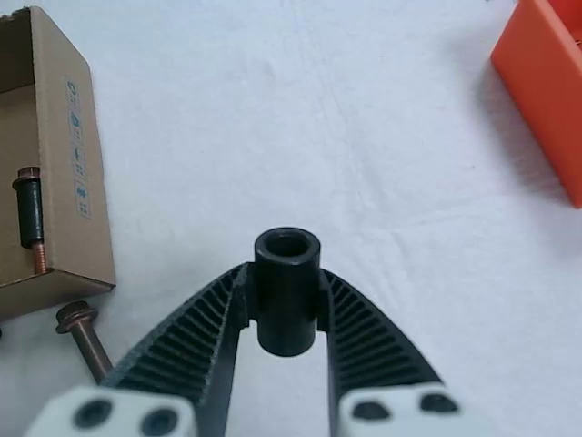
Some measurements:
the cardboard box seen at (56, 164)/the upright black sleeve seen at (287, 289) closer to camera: upright black sleeve
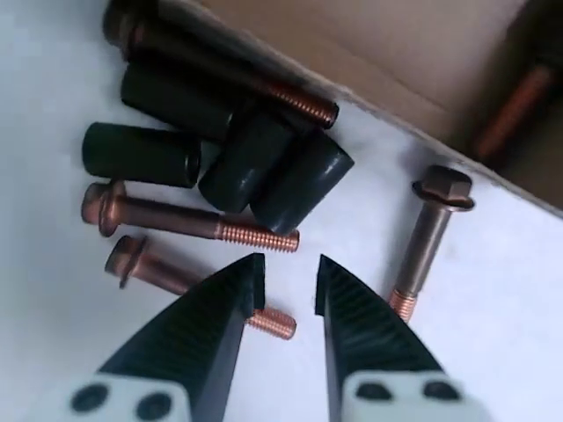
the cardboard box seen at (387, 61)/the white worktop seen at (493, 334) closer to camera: cardboard box
